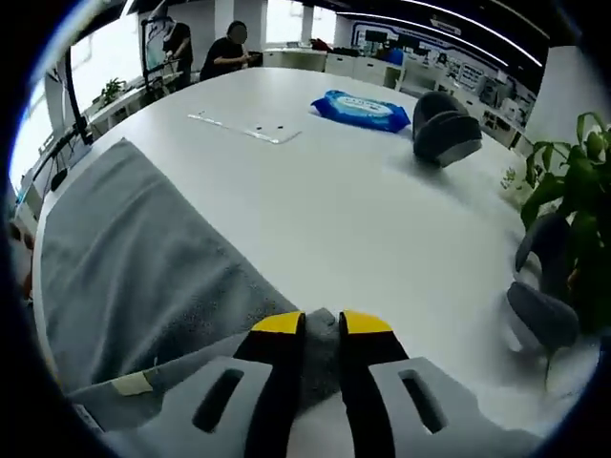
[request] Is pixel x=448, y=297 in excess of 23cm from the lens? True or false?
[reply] false
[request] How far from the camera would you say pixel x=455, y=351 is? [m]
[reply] 0.108m
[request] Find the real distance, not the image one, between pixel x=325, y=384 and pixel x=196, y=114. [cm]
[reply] 50.7cm
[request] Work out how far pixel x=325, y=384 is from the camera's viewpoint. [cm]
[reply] 9.5cm
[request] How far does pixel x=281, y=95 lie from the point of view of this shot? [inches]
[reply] 16.1in
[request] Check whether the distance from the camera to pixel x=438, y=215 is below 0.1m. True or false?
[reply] false
